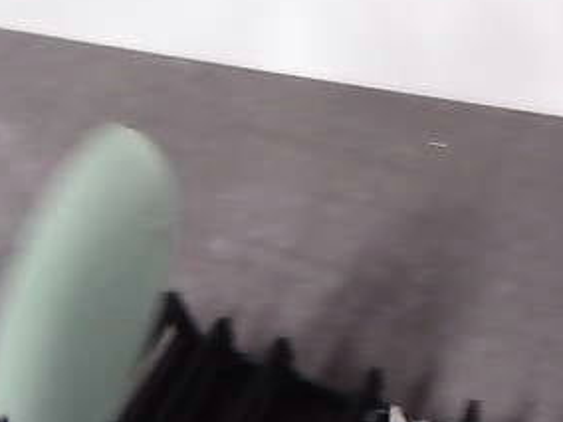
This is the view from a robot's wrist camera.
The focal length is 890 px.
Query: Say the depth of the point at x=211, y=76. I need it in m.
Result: 0.958 m.
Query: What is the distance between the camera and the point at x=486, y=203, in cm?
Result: 76.8 cm.
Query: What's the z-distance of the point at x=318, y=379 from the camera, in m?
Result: 0.680 m.
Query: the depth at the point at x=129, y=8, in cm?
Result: 97.5 cm.
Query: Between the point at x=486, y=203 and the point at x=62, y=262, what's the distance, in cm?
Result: 47.3 cm.
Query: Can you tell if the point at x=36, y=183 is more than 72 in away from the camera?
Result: No.
